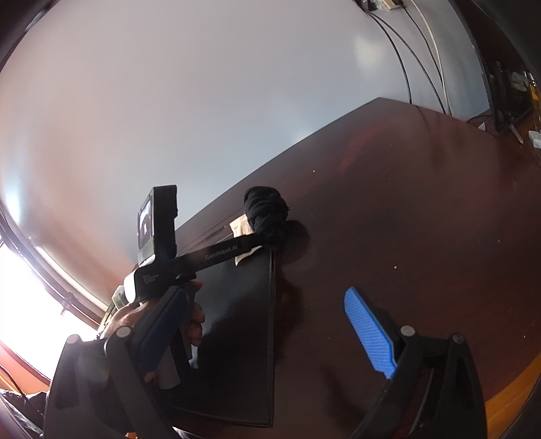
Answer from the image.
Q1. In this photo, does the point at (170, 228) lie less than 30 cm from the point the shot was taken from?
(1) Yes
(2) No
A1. 1

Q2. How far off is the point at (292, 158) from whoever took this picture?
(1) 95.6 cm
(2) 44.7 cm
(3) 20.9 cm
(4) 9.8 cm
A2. 2

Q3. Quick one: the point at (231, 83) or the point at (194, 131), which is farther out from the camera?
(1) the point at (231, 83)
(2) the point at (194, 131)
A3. 2

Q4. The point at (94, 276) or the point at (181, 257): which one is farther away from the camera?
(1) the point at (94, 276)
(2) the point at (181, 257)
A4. 1

